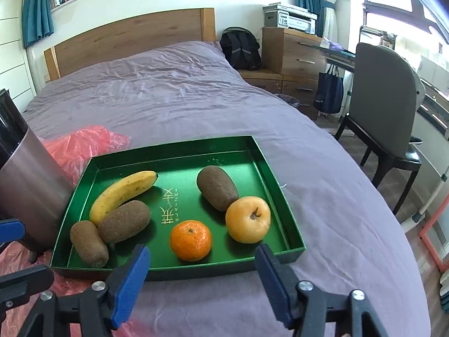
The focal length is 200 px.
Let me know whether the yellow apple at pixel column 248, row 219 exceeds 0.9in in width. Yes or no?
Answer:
yes
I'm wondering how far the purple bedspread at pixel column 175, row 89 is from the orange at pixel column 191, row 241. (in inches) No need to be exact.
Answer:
Best guess: 25in.
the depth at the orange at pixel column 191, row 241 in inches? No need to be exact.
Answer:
Close to 8in.
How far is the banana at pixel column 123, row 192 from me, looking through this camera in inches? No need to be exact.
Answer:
Around 10in.
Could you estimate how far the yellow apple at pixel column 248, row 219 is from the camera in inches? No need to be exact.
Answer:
Its depth is about 8in.
